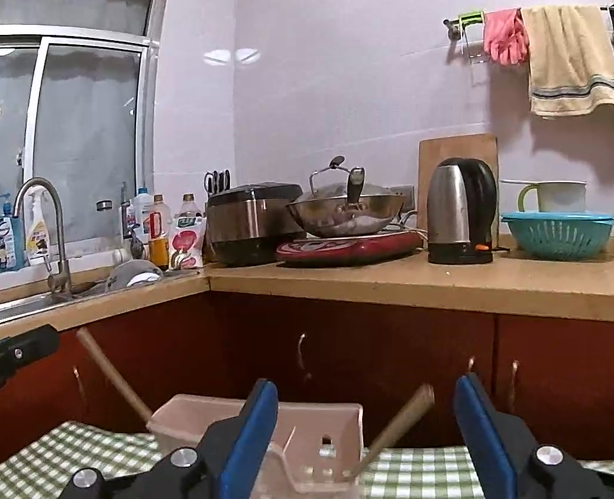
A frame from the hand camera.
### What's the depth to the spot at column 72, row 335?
~65.7 cm

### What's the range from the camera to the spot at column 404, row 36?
~110.5 cm

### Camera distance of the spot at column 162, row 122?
~144.1 cm

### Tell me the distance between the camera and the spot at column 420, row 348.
~57.5 cm

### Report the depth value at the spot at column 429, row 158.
~107.6 cm

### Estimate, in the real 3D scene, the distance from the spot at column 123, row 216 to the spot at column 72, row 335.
~70.2 cm

